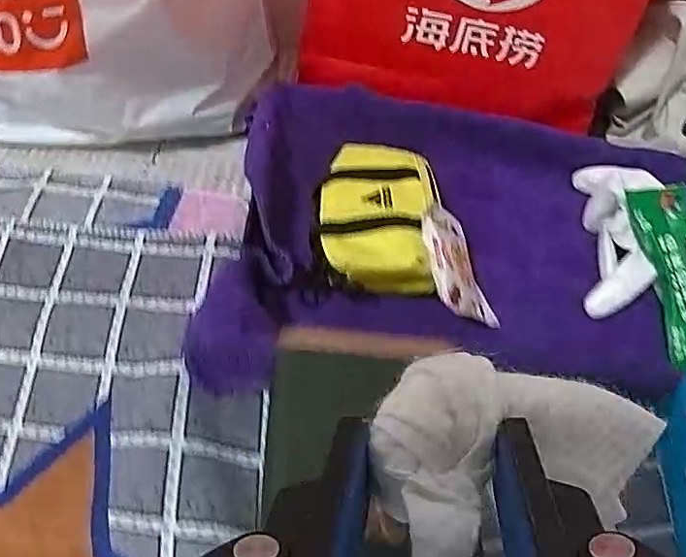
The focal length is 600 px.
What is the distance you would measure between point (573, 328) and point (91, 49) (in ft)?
1.050

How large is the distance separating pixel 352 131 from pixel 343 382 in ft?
0.710

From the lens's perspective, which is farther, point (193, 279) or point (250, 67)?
point (250, 67)

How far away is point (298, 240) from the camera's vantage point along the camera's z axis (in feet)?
1.117

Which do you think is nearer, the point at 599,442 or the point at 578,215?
the point at 599,442

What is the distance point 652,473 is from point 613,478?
0.192 metres

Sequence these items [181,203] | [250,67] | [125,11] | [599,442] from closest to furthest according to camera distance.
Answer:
[599,442]
[125,11]
[181,203]
[250,67]

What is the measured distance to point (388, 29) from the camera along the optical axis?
0.375 m

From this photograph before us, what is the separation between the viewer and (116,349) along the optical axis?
0.940ft

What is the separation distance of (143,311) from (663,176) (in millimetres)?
382

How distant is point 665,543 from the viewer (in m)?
0.256

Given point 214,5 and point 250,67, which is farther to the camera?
point 250,67

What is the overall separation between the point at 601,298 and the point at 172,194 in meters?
0.272

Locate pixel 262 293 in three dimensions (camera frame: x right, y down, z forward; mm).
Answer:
(-39, 7, 290)

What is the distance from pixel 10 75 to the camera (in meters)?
0.299

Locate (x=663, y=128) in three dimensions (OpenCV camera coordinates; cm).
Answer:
(25.5, -12.4, 42.2)

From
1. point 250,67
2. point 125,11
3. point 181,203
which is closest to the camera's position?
point 125,11

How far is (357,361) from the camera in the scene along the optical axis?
0.234 m

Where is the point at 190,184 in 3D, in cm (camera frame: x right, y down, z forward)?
(-9.8, -5.9, 36.8)

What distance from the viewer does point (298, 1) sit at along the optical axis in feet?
1.391

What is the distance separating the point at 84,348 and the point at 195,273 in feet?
0.245

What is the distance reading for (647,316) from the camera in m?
0.346

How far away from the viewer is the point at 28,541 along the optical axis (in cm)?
21.7
